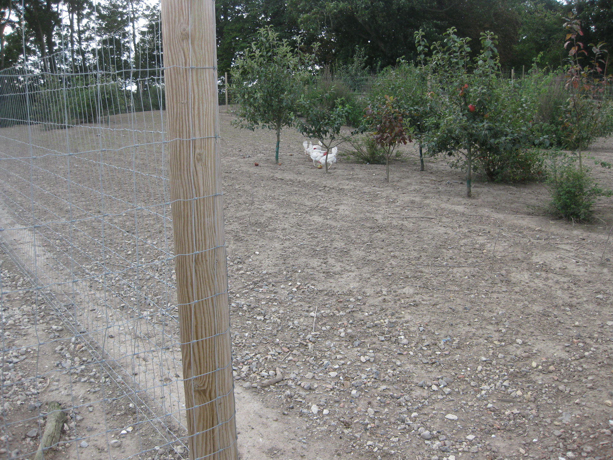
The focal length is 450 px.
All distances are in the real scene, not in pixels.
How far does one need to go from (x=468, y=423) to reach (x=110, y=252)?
12.4ft

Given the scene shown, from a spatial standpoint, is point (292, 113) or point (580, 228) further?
point (292, 113)

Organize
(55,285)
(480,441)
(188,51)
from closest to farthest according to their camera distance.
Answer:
(188,51)
(480,441)
(55,285)

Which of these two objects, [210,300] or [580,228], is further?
[580,228]

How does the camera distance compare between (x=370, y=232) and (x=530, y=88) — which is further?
(x=530, y=88)

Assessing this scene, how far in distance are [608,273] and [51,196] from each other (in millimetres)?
7226

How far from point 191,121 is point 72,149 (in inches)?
291

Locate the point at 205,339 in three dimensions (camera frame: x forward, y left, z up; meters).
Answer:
(1.83, 0.41, -0.44)

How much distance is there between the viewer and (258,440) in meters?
2.41

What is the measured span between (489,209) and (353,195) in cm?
190

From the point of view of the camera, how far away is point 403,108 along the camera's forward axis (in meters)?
7.99

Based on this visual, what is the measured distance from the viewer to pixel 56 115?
520 centimetres

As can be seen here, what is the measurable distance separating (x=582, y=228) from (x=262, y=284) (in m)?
3.73

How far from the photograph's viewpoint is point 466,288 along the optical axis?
3967mm

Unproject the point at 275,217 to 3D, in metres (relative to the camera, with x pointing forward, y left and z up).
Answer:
(5.80, 0.40, 0.16)

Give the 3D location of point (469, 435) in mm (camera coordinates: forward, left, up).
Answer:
(2457, -883, -1112)

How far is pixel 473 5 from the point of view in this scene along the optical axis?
960 inches

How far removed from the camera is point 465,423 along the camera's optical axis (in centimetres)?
254

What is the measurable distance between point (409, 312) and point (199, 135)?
249 centimetres

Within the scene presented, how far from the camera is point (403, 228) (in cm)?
532

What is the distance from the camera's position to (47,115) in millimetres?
4609

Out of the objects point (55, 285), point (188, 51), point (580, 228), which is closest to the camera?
point (188, 51)

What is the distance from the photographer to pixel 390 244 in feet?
16.1
